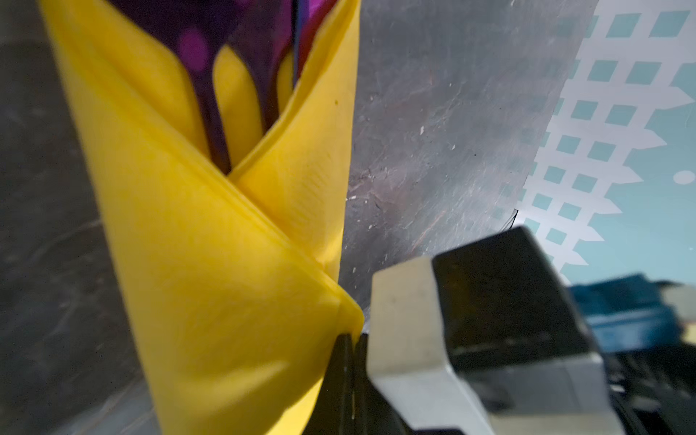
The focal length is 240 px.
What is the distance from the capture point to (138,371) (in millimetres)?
72

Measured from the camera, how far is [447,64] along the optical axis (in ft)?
0.436

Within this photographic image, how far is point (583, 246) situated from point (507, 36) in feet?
1.747

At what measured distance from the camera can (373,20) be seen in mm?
88

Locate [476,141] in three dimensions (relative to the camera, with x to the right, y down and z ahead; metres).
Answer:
(0.106, -0.055, 0.209)

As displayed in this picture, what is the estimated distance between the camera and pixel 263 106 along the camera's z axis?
0.069 meters

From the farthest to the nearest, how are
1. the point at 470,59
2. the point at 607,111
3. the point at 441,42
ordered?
1. the point at 607,111
2. the point at 470,59
3. the point at 441,42

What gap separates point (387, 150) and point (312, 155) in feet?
0.170

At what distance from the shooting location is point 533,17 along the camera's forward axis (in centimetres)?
20.0

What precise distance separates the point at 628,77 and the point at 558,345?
600mm

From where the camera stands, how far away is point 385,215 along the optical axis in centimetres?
14.4

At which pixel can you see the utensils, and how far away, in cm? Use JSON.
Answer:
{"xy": [248, 33], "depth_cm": 6.1}

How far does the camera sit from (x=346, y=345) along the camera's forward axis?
8.4 cm

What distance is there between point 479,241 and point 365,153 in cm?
6.3

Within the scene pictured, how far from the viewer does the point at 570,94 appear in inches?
18.00

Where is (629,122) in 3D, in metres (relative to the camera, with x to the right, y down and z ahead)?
(0.474, -0.141, 0.415)

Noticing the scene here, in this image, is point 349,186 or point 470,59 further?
point 470,59

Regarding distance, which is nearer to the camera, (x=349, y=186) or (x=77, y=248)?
(x=77, y=248)
